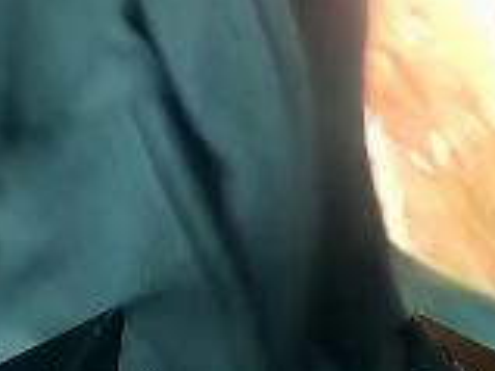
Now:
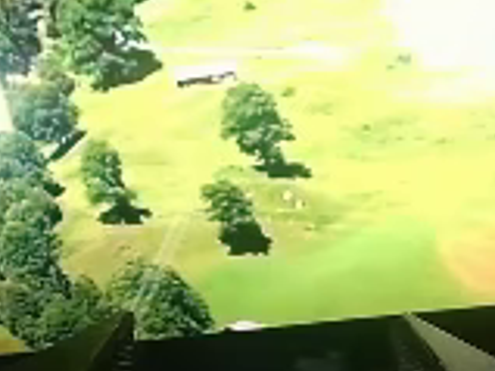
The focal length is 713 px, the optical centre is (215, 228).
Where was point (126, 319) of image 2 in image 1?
on the gripper
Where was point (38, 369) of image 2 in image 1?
on the gripper
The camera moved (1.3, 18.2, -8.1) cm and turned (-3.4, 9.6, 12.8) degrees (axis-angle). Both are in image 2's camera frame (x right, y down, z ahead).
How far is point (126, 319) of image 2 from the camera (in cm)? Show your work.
Same point in image 1: it moves with the camera, so can't triangulate
Estimated depth: about 16.2 cm
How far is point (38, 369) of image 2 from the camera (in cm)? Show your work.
Same point in image 1: it moves with the camera, so can't triangulate
Estimated depth: about 13.0 cm
